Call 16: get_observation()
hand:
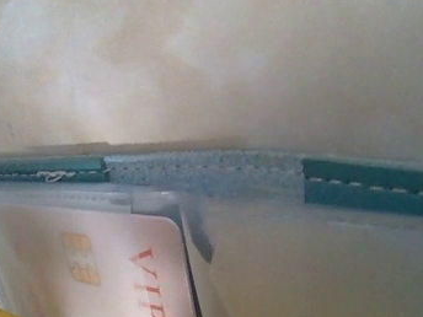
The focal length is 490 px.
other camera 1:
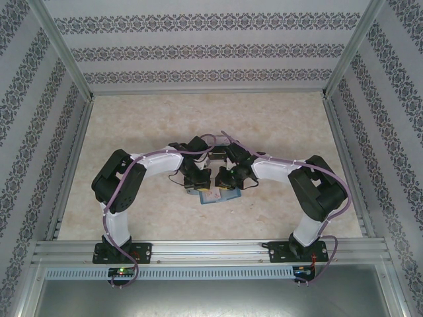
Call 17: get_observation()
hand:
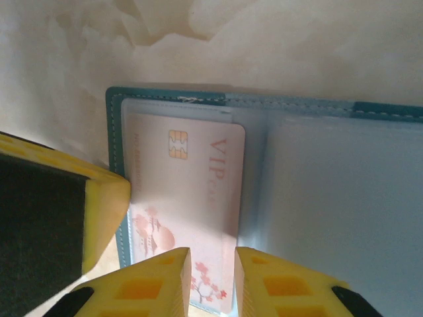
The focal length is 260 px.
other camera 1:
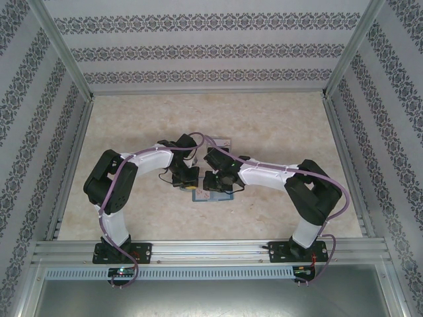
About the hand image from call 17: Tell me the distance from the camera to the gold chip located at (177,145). 10.6 cm
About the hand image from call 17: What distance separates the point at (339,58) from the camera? 8.1 cm
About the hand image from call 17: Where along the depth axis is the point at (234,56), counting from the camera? 9.3 cm
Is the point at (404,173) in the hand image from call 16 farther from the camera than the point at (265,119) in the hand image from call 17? no
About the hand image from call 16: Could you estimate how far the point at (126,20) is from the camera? 8.4 cm
